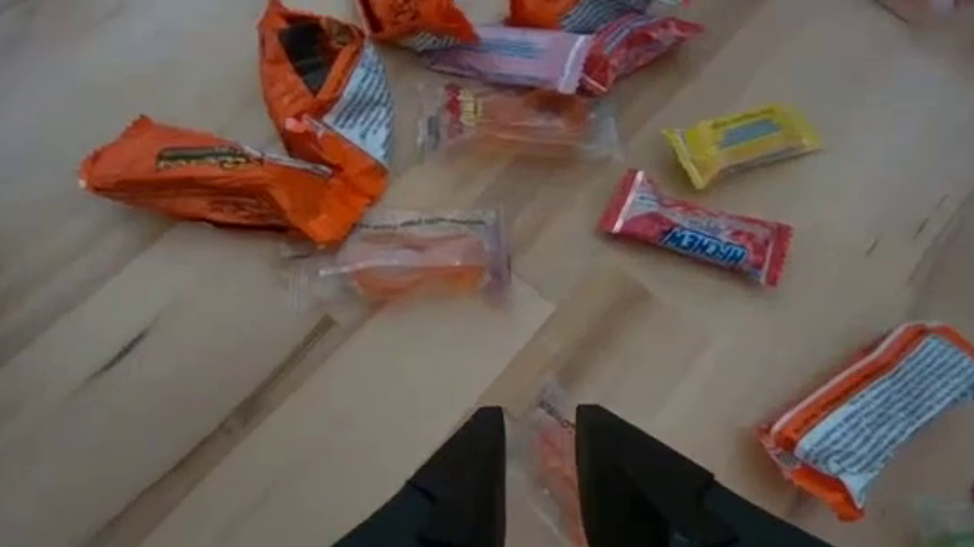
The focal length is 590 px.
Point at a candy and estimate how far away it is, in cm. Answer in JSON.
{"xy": [735, 242], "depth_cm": 19.5}
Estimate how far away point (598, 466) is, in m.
0.087
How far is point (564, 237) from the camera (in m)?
0.202
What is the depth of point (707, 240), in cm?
19.4
